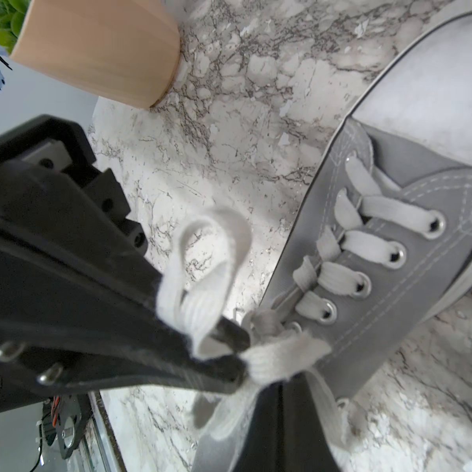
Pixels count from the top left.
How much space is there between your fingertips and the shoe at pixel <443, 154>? 0.10 meters
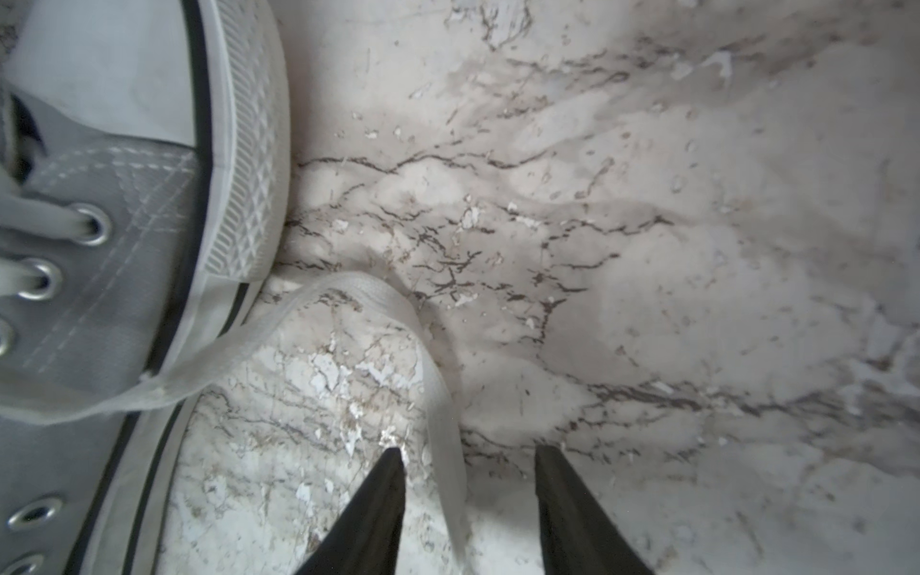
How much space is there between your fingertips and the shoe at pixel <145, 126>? 0.12 meters
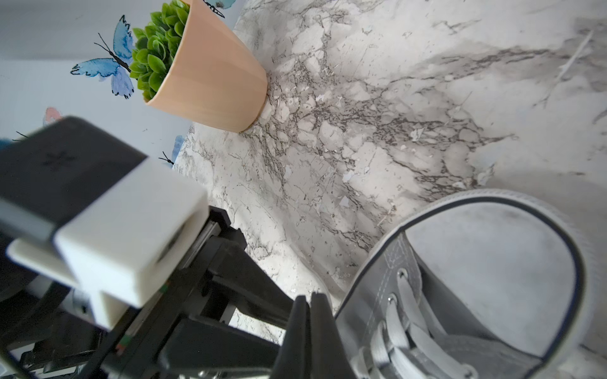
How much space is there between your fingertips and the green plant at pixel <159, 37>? 0.32 meters
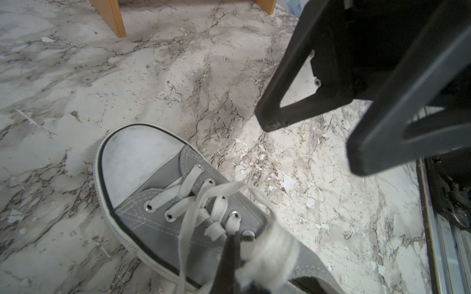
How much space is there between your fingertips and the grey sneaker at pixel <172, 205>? 0.06 meters
